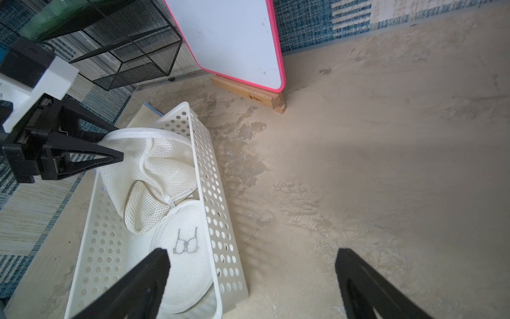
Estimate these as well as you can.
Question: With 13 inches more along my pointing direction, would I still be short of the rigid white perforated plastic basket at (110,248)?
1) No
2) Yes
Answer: 1

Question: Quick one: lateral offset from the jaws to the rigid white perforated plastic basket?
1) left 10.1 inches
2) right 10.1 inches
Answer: 1

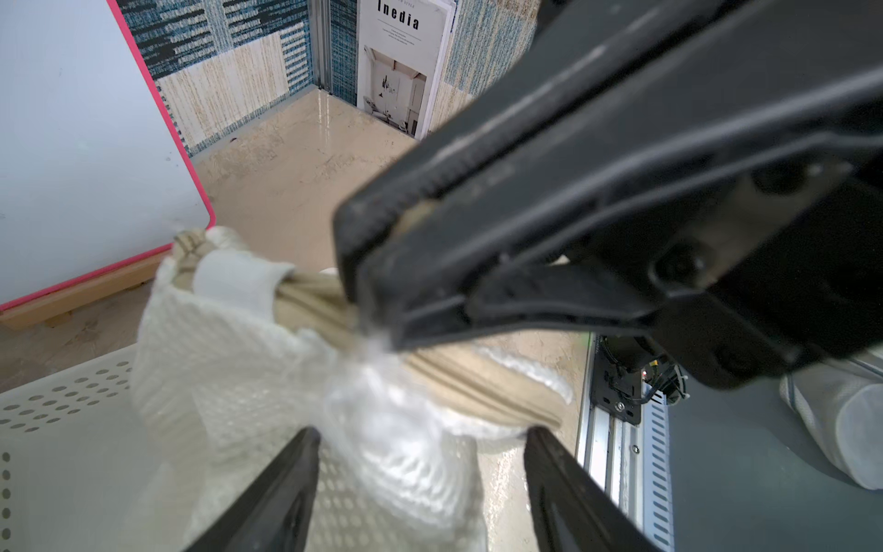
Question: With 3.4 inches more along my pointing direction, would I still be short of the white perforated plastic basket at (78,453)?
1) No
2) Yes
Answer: 2

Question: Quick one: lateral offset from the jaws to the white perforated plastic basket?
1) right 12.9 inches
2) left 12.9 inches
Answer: 2

